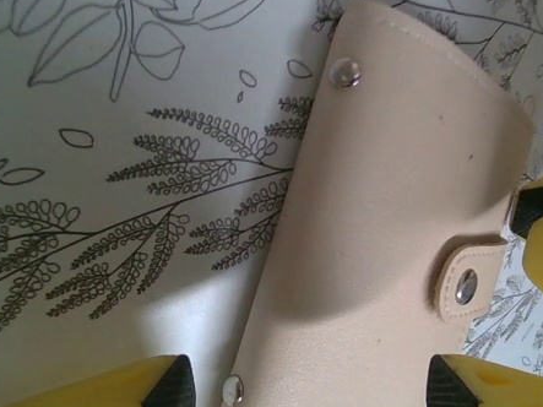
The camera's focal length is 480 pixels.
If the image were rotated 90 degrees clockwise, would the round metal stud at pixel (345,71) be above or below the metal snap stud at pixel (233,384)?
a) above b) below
b
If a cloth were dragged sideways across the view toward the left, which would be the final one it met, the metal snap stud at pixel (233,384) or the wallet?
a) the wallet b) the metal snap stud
b
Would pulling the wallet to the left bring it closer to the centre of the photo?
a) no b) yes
b
